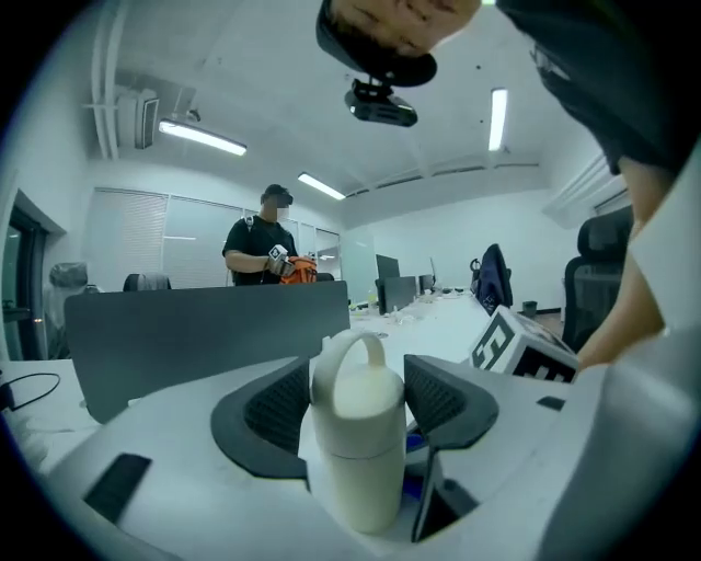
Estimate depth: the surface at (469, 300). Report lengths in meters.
The depth is 1.189 meters.

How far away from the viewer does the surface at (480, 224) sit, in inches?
The surface at (480, 224) sits about 107.7 inches away.

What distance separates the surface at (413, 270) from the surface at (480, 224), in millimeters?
Around 1687 millimeters.

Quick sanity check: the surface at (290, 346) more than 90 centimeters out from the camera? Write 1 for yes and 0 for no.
0

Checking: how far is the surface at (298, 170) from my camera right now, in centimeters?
That's 308.1 centimeters.

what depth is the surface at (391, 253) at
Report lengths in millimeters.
Its depth is about 3731 millimeters.

